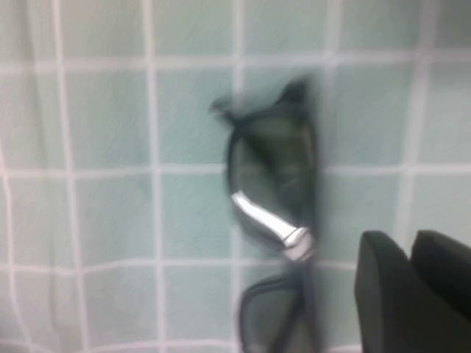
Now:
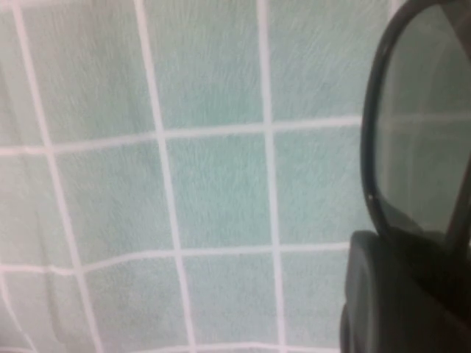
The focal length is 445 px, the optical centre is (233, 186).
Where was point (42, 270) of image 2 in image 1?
[48, 270]
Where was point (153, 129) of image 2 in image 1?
[151, 164]
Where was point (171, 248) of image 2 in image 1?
[154, 258]
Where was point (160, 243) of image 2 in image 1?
[146, 253]
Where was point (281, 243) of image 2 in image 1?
[240, 258]
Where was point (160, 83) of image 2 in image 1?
[160, 132]
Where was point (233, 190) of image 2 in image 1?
[206, 215]
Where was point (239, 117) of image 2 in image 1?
[215, 160]
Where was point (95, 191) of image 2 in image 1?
[100, 208]
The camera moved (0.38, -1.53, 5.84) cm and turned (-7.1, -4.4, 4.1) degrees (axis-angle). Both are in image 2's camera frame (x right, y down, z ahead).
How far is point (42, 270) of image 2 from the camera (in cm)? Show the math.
Match in image 1: (48, 270)
Lens distortion: small
With the camera's turn undone = (48, 270) rotated by (7.1, 4.4, -4.1) degrees = (94, 224)
Disparity in x = 94 - 42 = 52 px
Pixels from centre = 94 - 233 = -139 px
Depth = (focal length * move right - pixels from centre * move ahead) / disparity = (445 * 0.38 - (-139) * 5.84) / 52 = (169.1 - (-811.76)) / 52 = 980.86 / 52 = 18.9 cm
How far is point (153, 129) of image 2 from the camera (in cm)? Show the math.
Match in image 1: (151, 164)
Lens distortion: small
With the camera's turn undone = (151, 164) rotated by (7.1, 4.4, -4.1) degrees = (182, 113)
Disparity in x = 182 - 153 = 29 px
Pixels from centre = 182 - 233 = -51 px
Depth = (focal length * move right - pixels from centre * move ahead) / disparity = (445 * 0.38 - (-51) * 5.84) / 29 = (169.1 - (-297.84)) / 29 = 466.94 / 29 = 16.1 cm
